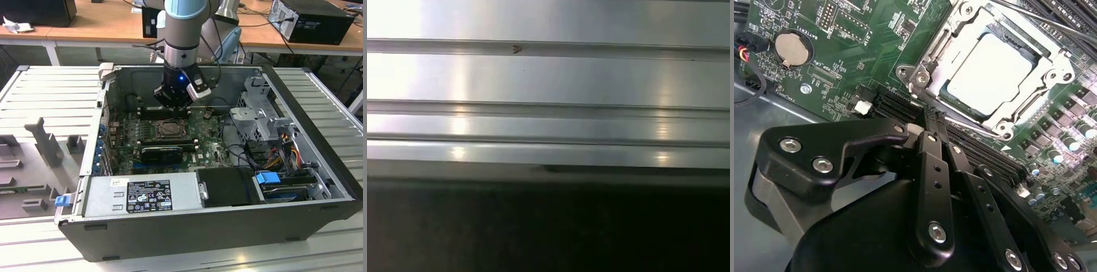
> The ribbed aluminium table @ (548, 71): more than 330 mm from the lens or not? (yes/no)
no
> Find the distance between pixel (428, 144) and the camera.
around 205 mm
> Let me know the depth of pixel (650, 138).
around 207 mm
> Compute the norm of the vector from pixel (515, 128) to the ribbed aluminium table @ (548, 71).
around 43 mm
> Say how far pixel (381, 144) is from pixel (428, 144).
around 31 mm
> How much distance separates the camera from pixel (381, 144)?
around 205 mm
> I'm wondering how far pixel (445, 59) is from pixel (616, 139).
around 124 mm
